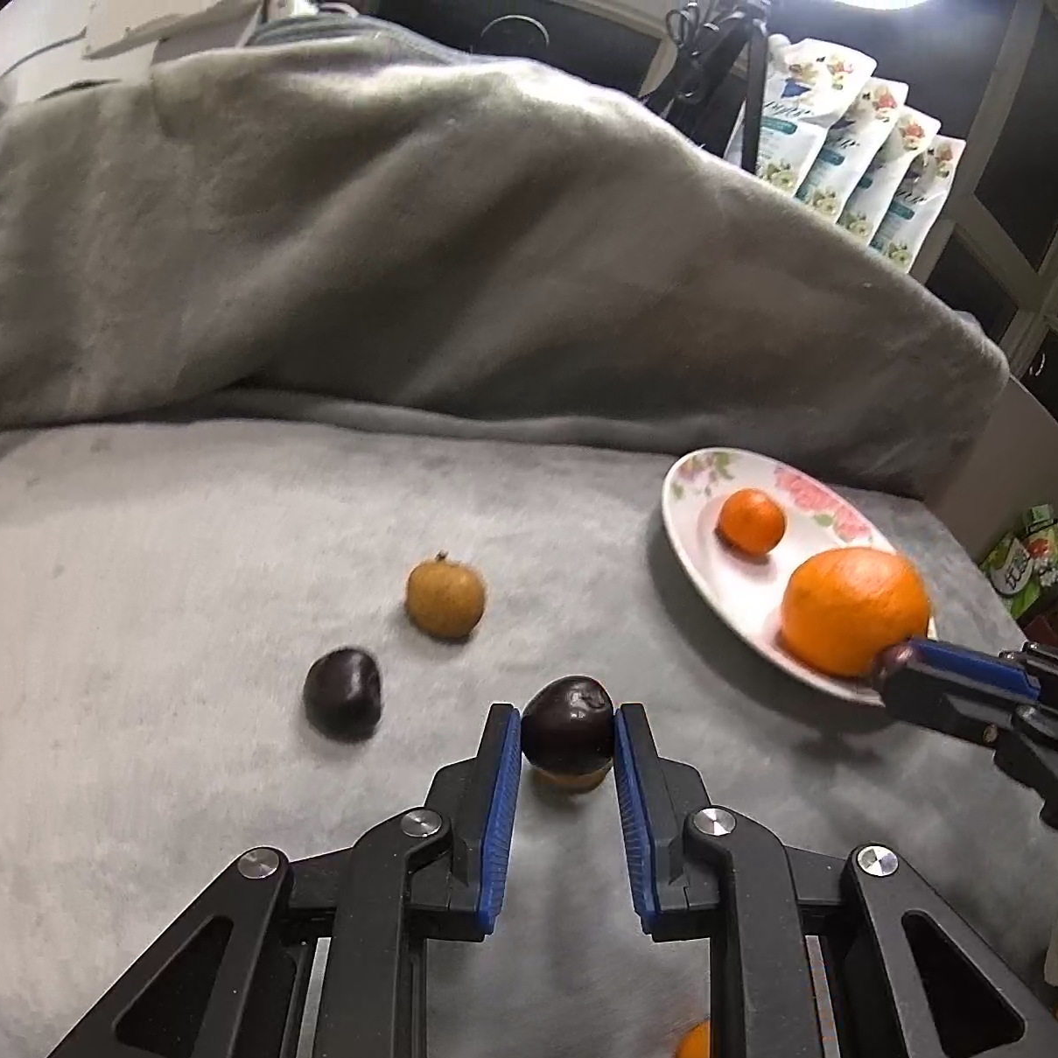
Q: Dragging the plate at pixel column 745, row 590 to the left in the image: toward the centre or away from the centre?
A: Toward the centre
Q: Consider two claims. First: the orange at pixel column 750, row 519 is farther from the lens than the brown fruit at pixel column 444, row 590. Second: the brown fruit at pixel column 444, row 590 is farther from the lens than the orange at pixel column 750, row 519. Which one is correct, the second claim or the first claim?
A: The first claim
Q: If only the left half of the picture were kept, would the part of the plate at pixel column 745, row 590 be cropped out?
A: Yes
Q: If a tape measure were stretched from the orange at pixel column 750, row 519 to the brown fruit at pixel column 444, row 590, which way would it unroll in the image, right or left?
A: Left
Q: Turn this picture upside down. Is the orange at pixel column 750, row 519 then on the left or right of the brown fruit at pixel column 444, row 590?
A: Left
